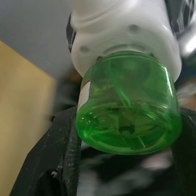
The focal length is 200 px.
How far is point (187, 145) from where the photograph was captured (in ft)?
0.230

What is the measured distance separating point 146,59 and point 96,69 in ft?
0.064

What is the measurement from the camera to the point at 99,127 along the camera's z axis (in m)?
0.073

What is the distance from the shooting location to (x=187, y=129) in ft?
0.234

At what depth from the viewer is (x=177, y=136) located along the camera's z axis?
0.072m

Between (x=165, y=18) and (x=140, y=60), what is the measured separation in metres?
0.028

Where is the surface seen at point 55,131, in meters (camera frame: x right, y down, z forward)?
(-0.015, 0.012, 0.072)

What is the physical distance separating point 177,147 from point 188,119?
0.013 metres

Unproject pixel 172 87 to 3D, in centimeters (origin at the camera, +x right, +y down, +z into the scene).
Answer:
(2.9, -0.4, 7.8)

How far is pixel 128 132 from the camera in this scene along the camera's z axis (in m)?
0.074

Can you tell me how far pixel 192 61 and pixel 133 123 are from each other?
25.1cm

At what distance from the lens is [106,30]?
8.1cm

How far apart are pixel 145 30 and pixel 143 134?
4.1 cm

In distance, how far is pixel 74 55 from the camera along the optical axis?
0.090 m

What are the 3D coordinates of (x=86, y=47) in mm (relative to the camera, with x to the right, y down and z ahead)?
(-5, -21, 84)

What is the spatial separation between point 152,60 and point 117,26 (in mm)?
20

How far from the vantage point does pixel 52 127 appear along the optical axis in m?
0.074

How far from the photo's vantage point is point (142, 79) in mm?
72
